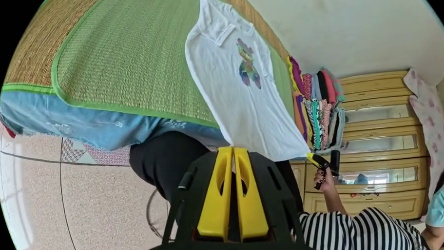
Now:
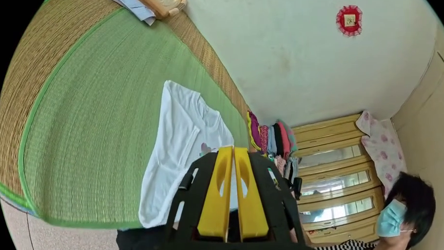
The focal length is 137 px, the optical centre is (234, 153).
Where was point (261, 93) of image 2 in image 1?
[300, 36]
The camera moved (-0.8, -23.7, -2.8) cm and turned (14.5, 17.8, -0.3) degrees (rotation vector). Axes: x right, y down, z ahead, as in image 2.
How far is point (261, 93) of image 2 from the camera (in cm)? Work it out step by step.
In image 1: (300, 36)
Lens distortion: too large to triangulate
Estimated depth ~ 168.0 cm
